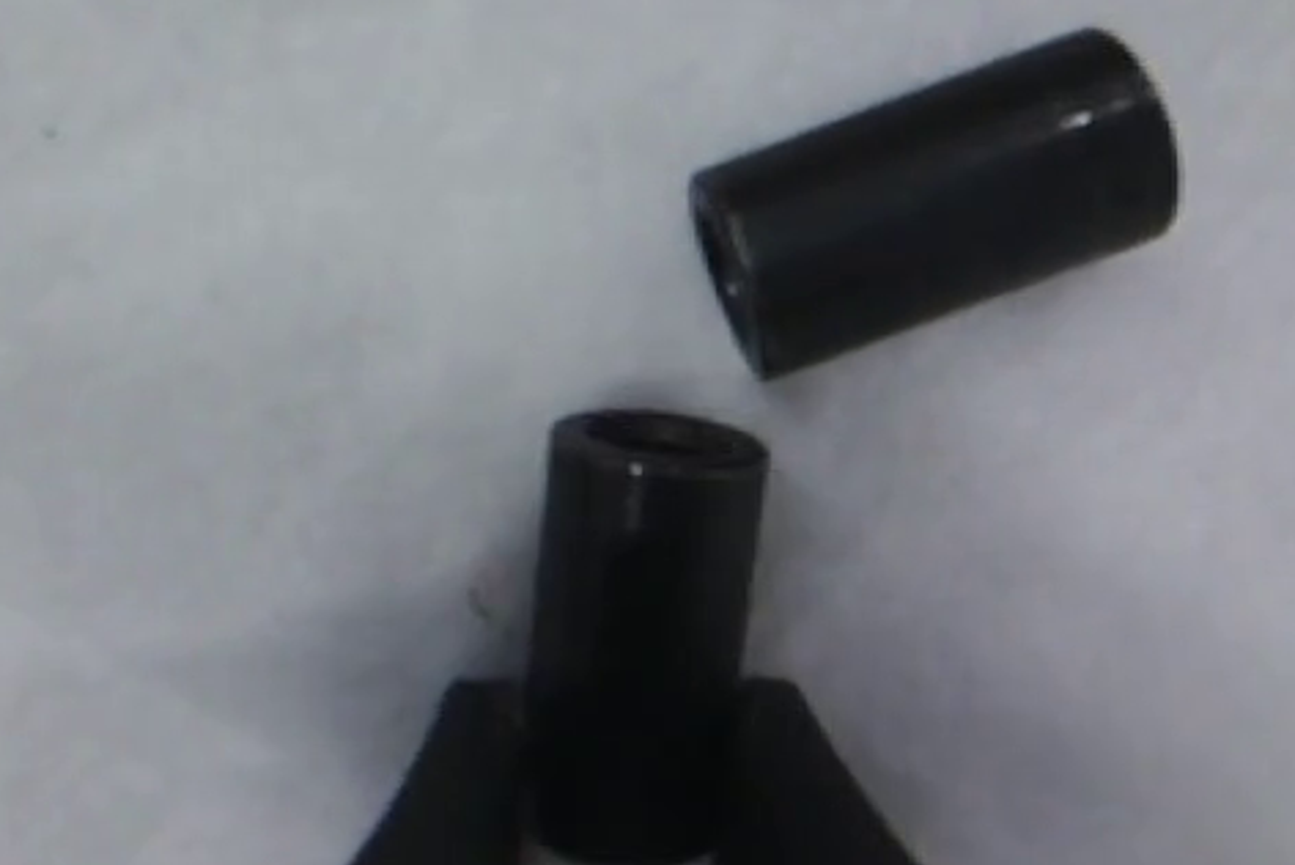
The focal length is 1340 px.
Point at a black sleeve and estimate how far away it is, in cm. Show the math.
Position in the image: (643, 594)
Edge pixels: (530, 625), (742, 651)
Span in pixels = sqrt((742 - 530)**2 + (651 - 625)**2) = 214 px
Physical span ~ 1.7 cm
Distance = focal length * physical span / span in pixels = 1340 * 1.7 / 214 = 10.6 cm
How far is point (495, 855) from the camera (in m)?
0.08
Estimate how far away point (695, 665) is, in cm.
10.6
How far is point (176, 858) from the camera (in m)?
0.12
